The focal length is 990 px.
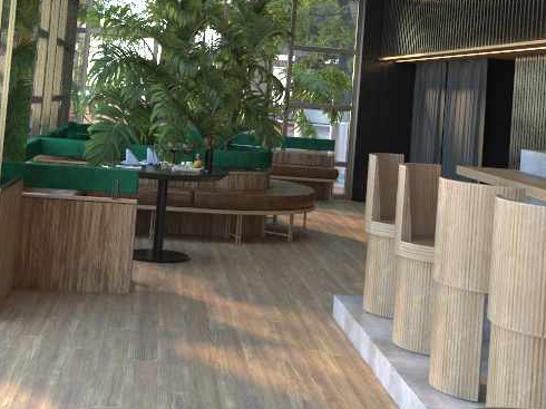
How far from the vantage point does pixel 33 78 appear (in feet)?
31.7

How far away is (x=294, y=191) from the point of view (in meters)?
10.2

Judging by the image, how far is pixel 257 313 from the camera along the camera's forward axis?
6.72 meters

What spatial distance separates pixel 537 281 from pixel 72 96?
701cm

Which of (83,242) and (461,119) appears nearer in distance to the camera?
(83,242)

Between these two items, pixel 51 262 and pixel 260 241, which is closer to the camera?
pixel 51 262

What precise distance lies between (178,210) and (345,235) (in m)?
2.14

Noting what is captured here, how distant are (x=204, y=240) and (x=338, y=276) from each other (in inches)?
71.7

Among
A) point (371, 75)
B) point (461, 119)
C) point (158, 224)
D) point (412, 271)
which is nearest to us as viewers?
point (412, 271)

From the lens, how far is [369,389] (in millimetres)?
5230

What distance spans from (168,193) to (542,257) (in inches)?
233

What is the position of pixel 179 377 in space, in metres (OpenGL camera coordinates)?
(-0.47, -0.85, -5.18)

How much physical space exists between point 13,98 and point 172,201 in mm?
3443

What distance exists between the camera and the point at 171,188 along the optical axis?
947cm

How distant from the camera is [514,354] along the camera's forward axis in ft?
12.7

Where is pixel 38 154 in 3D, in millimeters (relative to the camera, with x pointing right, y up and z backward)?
(-2247, 480, -9524)

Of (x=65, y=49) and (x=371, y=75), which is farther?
(x=371, y=75)

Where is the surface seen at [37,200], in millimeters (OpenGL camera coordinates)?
(-1611, 35, -6848)

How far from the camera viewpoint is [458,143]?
1175 centimetres

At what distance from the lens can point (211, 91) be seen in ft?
32.2

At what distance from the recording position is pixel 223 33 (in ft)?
34.1

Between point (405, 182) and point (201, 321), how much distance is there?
1.73 m

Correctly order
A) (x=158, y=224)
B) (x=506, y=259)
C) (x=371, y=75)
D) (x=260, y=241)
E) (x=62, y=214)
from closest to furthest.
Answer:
(x=506, y=259) → (x=62, y=214) → (x=158, y=224) → (x=260, y=241) → (x=371, y=75)
